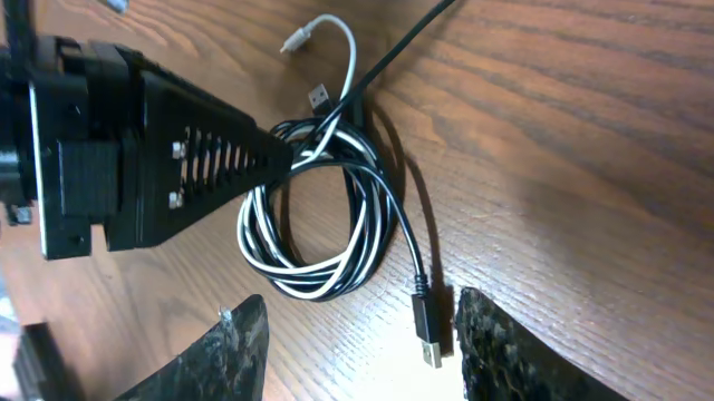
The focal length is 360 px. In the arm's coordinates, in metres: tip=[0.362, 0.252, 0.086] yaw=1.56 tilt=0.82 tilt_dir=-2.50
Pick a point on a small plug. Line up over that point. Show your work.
Small plug: pixel (422, 301)
Spot straight below the gripper: (462, 304)
Offset right in the image: about -0.016 m
Offset up in the image: about 0.002 m
Image right, in the arm's axes = (cos(yaw), sin(yaw)) = (cos(1.56), sin(1.56)) = (0.011, 1.000)
Image up, in the arm's axes = (-sin(yaw), cos(yaw)) = (-1.000, 0.011)
Move = offset right * image right + offset up * image up = -0.016 * (0.011, 1.000) + 0.002 * (-1.000, 0.011) = (-0.002, -0.016) m
Goal = tip + move = (0.362, 0.252) + (-0.002, -0.016) = (0.360, 0.236) m
Distance to move = sqrt((-0.002)^2 + (-0.016)^2) = 0.016 m
Lined up before moving (within 0.02 m)? 0.016 < 0.02, so yes
